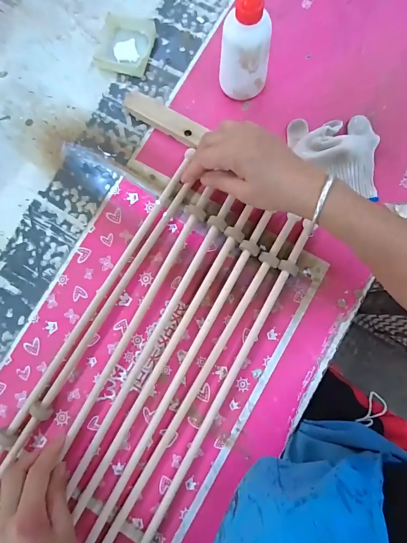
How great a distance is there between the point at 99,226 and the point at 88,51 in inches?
10.25

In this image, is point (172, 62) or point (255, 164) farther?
point (172, 62)

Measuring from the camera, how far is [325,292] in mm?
393

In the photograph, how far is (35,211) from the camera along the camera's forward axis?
424mm

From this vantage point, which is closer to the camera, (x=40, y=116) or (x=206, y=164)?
(x=206, y=164)

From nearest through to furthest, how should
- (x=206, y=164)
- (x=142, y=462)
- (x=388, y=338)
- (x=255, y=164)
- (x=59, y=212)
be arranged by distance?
(x=255, y=164)
(x=206, y=164)
(x=142, y=462)
(x=59, y=212)
(x=388, y=338)

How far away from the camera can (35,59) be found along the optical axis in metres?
0.455

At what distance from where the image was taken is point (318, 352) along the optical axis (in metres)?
0.382

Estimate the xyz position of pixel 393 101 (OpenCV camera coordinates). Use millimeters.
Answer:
(256, -229, 420)

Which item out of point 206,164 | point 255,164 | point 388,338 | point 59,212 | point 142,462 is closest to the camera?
point 255,164

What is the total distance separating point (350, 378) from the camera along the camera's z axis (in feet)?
3.182

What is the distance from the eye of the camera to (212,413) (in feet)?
1.213

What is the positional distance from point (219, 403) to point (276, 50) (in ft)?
1.590

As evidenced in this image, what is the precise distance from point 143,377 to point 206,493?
0.504ft

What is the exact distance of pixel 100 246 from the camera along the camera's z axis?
414mm

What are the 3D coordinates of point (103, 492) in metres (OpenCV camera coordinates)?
(-0.119, 0.263, 0.370)

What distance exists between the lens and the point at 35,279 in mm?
413

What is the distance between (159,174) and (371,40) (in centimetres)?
34.9

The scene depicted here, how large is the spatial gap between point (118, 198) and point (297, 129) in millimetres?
256

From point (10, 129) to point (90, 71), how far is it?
0.140 metres

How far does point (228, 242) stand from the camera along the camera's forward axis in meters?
0.392

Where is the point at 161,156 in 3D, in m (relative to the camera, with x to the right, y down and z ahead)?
(-0.057, -0.157, 0.426)

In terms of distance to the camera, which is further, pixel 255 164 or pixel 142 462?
pixel 142 462
